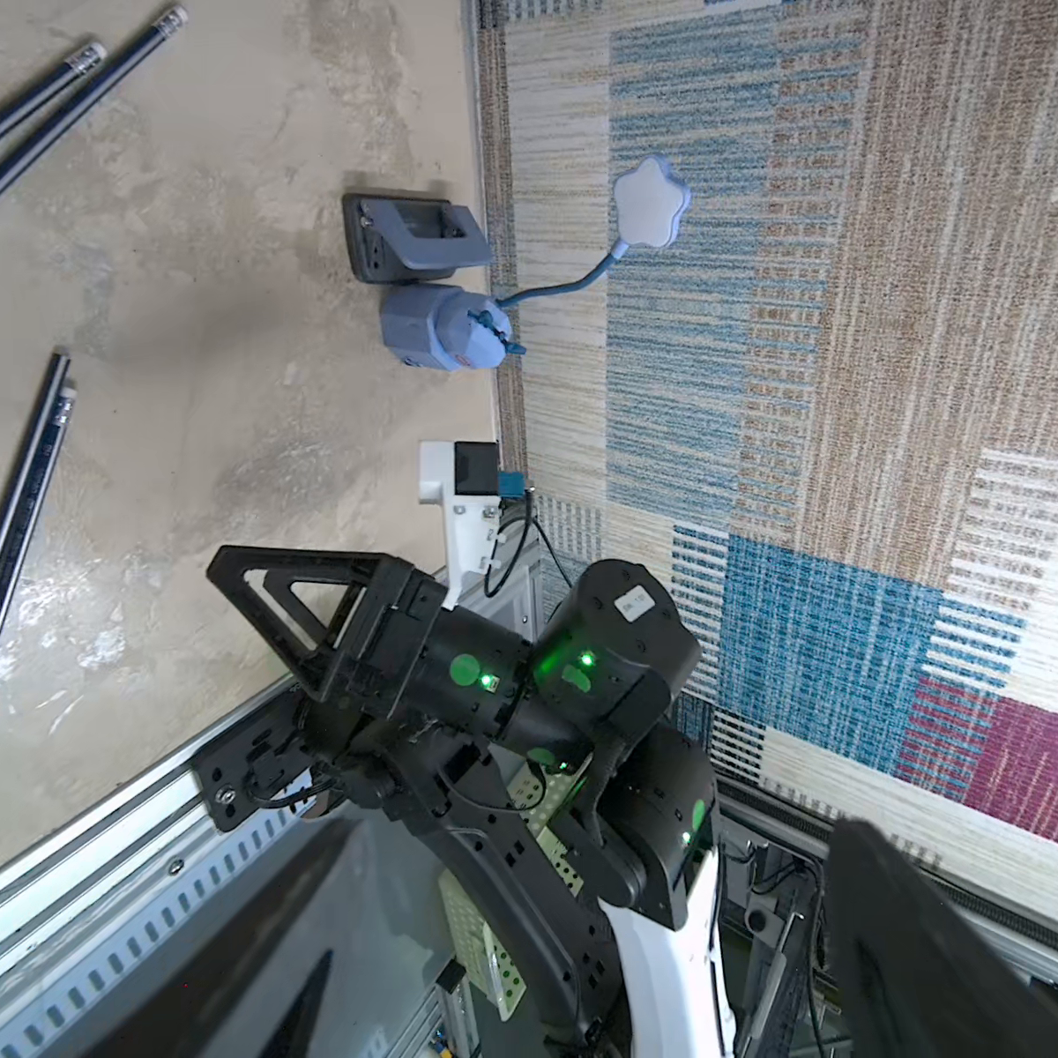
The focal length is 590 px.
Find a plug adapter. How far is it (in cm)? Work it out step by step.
Position in the image: (440, 326)
Endpoints: (380, 321), (510, 334)
Size in the image = √((510 − 380)² + (334 − 321)²) = 131 px
True size ≈ 10.4 cm
Depth = focal length × true size ÷ size in the image = 590 × 10.4 ÷ 131 = 46.8 cm
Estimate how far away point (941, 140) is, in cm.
39.8
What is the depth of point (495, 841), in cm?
38.3
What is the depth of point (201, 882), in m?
0.427
